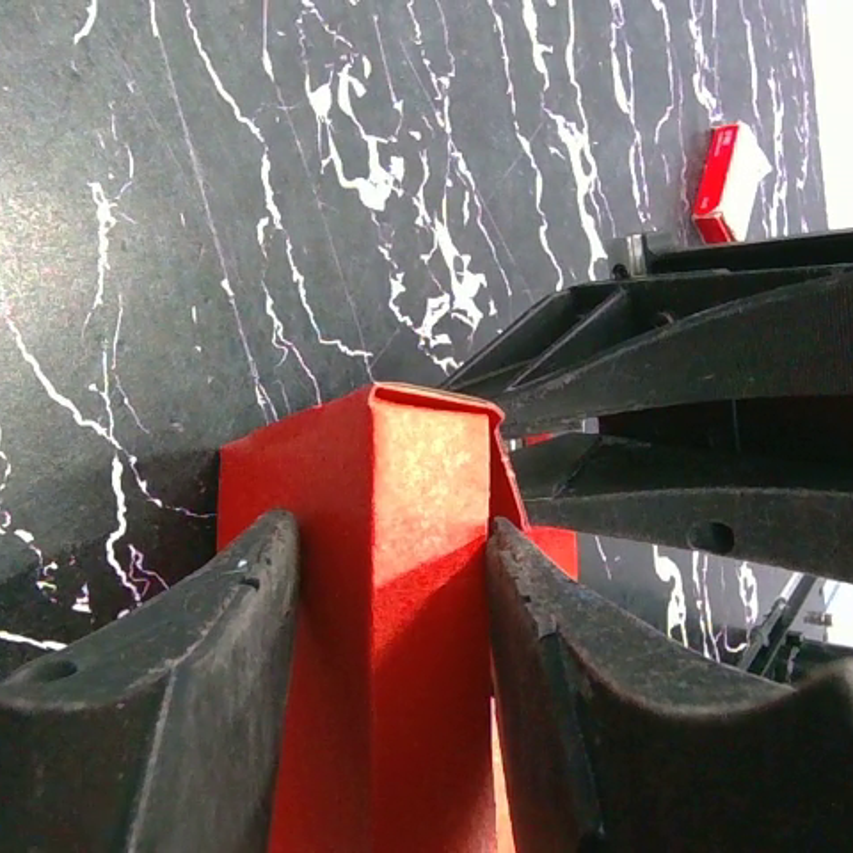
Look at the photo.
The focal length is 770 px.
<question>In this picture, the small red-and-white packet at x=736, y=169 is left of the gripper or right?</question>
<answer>right</answer>
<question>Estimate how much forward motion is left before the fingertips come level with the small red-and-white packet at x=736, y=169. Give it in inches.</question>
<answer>12.0 inches</answer>
